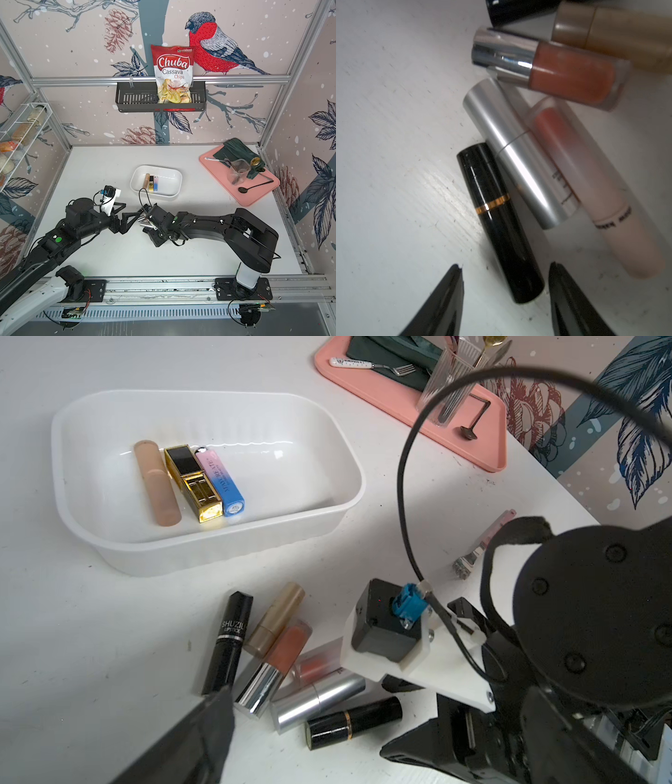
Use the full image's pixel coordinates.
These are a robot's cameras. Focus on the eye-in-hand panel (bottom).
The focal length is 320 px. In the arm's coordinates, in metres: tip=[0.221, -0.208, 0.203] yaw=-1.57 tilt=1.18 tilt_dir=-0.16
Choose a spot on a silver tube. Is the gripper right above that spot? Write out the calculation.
Silver tube: pixel (320, 701)
Where the gripper would land: (283, 762)
Offset right in the picture ≈ 0.019 m
Offset up in the picture ≈ 0.036 m
Picture right, in the arm's axes = (cos(yaw), sin(yaw)) = (cos(-1.57), sin(-1.57)) = (0.001, -1.000)
Picture up, in the arm's axes = (-sin(yaw), cos(yaw)) = (1.000, 0.001)
Move = offset right × picture right + offset up × picture up = 0.019 × (0.001, -1.000) + 0.036 × (1.000, 0.001) = (0.036, -0.019) m
New position = tip + move = (0.221, -0.208) + (0.036, -0.019) = (0.257, -0.227) m
Length of the move = √(0.036² + (-0.019)²) = 0.041 m
Lined up (within 0.02 m)? 0.041 ≥ 0.02, so no
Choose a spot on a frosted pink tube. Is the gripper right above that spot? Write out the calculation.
Frosted pink tube: pixel (314, 667)
Where the gripper would land: (283, 762)
Offset right in the picture ≈ 0.013 m
Offset up in the picture ≈ 0.061 m
Picture right, in the arm's axes = (cos(yaw), sin(yaw)) = (cos(-1.57), sin(-1.57)) = (0.001, -1.000)
Picture up, in the arm's axes = (-sin(yaw), cos(yaw)) = (1.000, 0.001)
Move = offset right × picture right + offset up × picture up = 0.013 × (0.001, -1.000) + 0.061 × (1.000, 0.001) = (0.061, -0.013) m
New position = tip + move = (0.221, -0.208) + (0.061, -0.013) = (0.282, -0.221) m
Length of the move = √(0.061² + (-0.013)²) = 0.062 m
Lined up (within 0.02 m)? 0.062 ≥ 0.02, so no
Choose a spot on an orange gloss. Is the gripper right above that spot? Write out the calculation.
Orange gloss: pixel (277, 661)
Where the gripper would land: (283, 762)
Offset right in the picture ≈ -0.018 m
Offset up in the picture ≈ 0.061 m
Picture right, in the arm's axes = (cos(yaw), sin(yaw)) = (cos(-1.57), sin(-1.57)) = (0.001, -1.000)
Picture up, in the arm's axes = (-sin(yaw), cos(yaw)) = (1.000, 0.001)
Move = offset right × picture right + offset up × picture up = -0.018 × (0.001, -1.000) + 0.061 × (1.000, 0.001) = (0.061, 0.018) m
New position = tip + move = (0.221, -0.208) + (0.061, 0.018) = (0.282, -0.190) m
Length of the move = √(0.061² + 0.018²) = 0.064 m
Lined up (within 0.02 m)? 0.064 ≥ 0.02, so no
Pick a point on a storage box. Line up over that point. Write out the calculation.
Storage box: pixel (80, 413)
Where the gripper would land: (283, 762)
Offset right in the picture ≈ -0.215 m
Offset up in the picture ≈ 0.214 m
Picture right, in the arm's axes = (cos(yaw), sin(yaw)) = (cos(-1.57), sin(-1.57)) = (0.001, -1.000)
Picture up, in the arm's axes = (-sin(yaw), cos(yaw)) = (1.000, 0.001)
Move = offset right × picture right + offset up × picture up = -0.215 × (0.001, -1.000) + 0.214 × (1.000, 0.001) = (0.214, 0.215) m
New position = tip + move = (0.221, -0.208) + (0.214, 0.215) = (0.435, 0.007) m
Length of the move = √(0.214² + 0.215²) = 0.303 m
Lined up already (within 0.02 m)? 0.303 ≥ 0.02, so no
